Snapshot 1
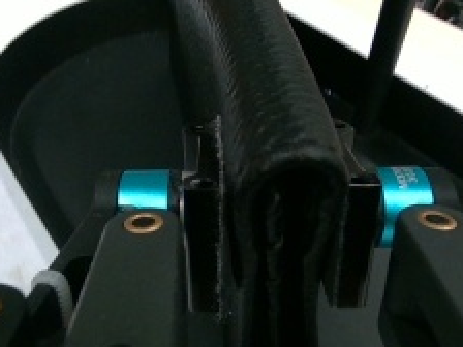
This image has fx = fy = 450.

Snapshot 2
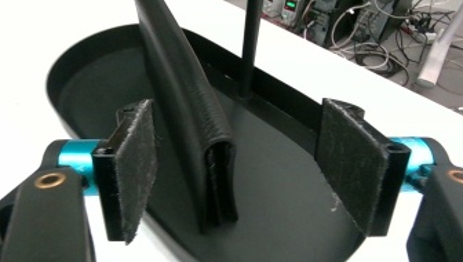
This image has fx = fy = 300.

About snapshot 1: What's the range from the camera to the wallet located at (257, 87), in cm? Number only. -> 8.8
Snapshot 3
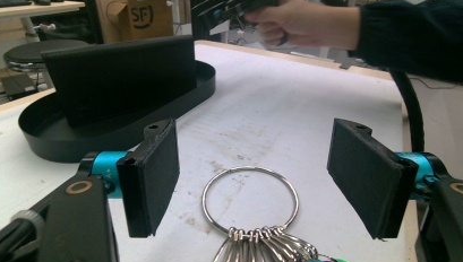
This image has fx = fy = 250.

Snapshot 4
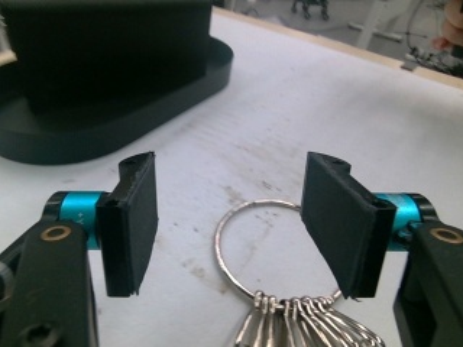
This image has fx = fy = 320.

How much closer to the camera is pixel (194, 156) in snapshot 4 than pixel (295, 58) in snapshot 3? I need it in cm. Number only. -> 33.9
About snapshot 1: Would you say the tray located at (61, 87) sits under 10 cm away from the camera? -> No.
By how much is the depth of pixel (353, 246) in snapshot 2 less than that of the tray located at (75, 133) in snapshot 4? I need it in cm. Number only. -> 4.4
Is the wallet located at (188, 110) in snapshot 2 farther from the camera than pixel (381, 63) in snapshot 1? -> No.
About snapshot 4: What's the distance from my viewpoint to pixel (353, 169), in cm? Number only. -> 28.9
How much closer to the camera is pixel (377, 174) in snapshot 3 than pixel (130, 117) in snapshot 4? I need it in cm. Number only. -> 17.2
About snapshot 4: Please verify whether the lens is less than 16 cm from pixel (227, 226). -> No.
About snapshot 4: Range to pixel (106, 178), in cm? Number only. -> 23.1
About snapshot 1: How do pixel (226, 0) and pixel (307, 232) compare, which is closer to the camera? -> pixel (307, 232)
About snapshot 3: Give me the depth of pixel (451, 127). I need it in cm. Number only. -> 164.1
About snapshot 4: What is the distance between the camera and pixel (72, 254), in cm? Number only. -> 6.0
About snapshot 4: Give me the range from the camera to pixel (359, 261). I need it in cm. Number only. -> 8.1
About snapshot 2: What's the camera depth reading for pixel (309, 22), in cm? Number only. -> 150.4
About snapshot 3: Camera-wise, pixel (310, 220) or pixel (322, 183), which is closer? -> pixel (310, 220)
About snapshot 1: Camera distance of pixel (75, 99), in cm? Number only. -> 23.6
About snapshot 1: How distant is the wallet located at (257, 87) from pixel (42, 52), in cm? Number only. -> 18.8
